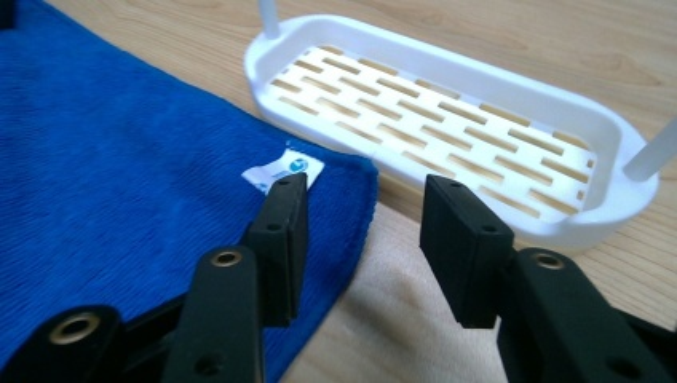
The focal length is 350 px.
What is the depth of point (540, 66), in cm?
18.7
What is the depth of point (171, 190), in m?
0.142
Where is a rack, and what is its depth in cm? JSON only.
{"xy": [446, 102], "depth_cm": 15.4}
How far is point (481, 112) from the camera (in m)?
0.150
